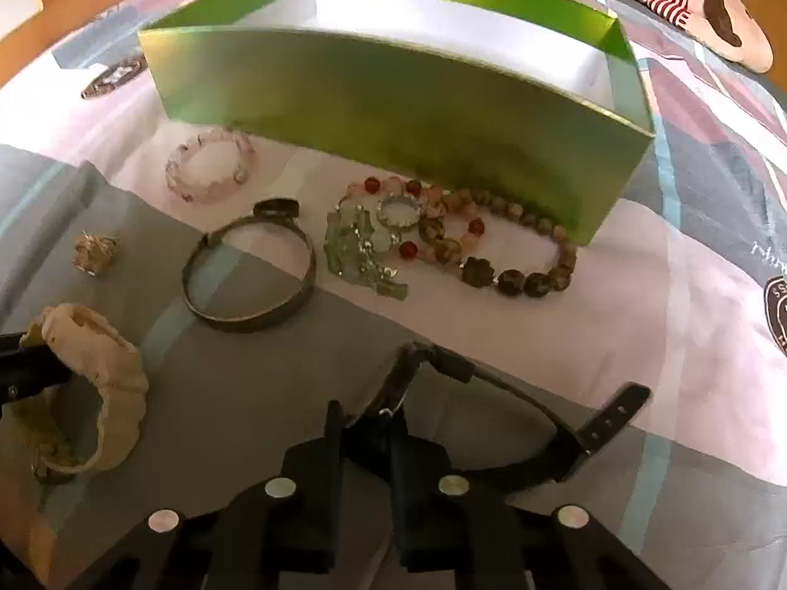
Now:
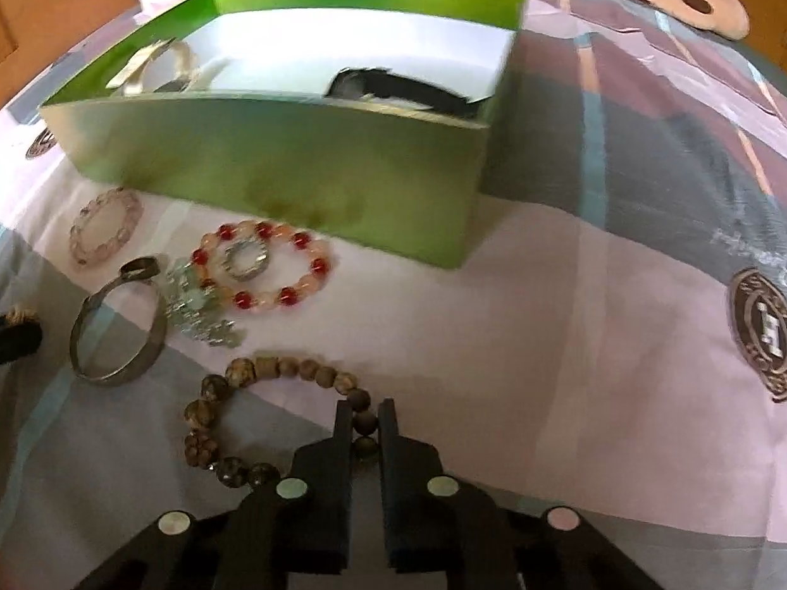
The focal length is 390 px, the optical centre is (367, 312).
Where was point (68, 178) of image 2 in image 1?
[154, 115]
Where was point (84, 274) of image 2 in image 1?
[191, 211]
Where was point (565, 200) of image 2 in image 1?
[652, 202]
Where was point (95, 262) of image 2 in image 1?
[205, 199]
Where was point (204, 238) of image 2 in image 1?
[350, 186]
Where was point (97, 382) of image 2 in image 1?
[223, 324]
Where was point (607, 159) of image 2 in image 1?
[675, 173]
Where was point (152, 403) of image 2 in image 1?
[309, 348]
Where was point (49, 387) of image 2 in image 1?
[148, 331]
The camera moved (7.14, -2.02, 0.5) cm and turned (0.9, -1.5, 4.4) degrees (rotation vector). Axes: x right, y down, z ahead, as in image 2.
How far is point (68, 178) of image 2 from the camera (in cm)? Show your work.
Match in image 1: (154, 115)
Lens distortion: too large to triangulate
Estimated depth ~ 22.0 cm
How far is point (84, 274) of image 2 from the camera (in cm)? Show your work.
Match in image 1: (191, 211)
Lens distortion: too large to triangulate
Estimated depth ~ 17.6 cm
